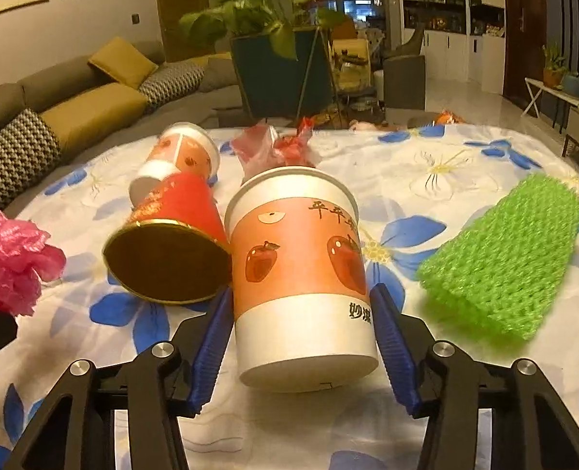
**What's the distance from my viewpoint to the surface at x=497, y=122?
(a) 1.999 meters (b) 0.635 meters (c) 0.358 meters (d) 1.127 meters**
a

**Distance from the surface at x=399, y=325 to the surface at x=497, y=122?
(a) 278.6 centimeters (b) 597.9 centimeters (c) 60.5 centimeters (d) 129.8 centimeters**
a

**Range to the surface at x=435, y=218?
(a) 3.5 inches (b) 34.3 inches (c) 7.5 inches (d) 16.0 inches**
c

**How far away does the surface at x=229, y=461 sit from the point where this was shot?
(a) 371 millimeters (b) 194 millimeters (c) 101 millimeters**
c

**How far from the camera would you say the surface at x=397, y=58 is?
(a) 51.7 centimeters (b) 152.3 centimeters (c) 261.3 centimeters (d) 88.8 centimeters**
b

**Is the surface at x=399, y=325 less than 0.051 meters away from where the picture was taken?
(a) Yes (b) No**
b

